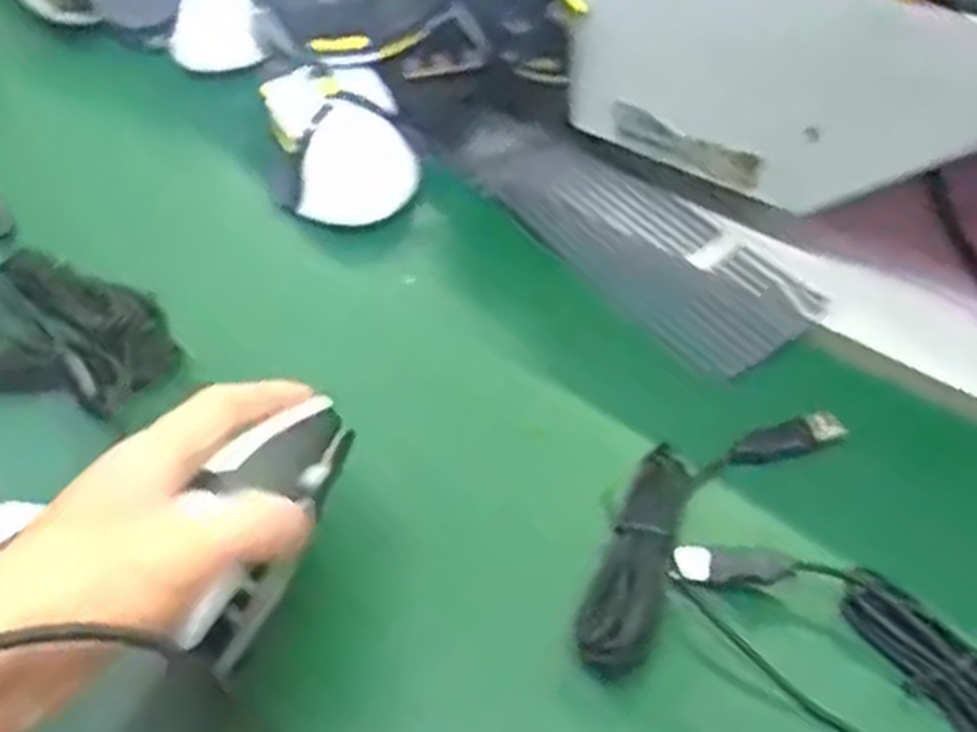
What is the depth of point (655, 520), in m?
0.47
